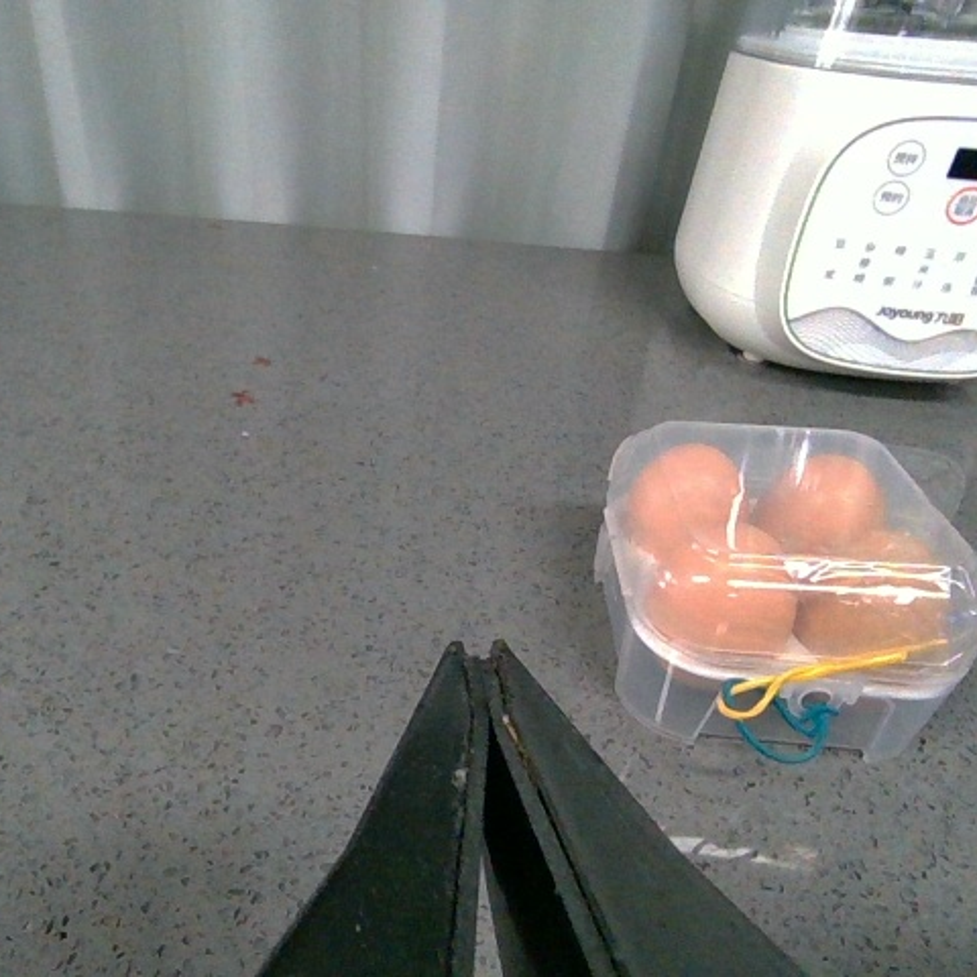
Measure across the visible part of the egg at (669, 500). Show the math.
True size ≈ 4.2 cm
Endpoints: (627, 523), (735, 466)
Size in the image = sqrt((735 - 627)^2 + (523 - 466)^2) = 122 px
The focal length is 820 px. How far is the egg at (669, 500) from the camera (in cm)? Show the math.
Depth = focal length * true size / size in the image = 820 * 4.2 / 122 = 28.2 cm
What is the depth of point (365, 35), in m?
0.639
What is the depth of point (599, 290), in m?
0.618
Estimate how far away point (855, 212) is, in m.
0.413
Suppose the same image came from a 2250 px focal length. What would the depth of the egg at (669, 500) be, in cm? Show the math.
Depth = focal length * true size / size in the image = 2250 * 4.2 / 122 = 77.5 cm
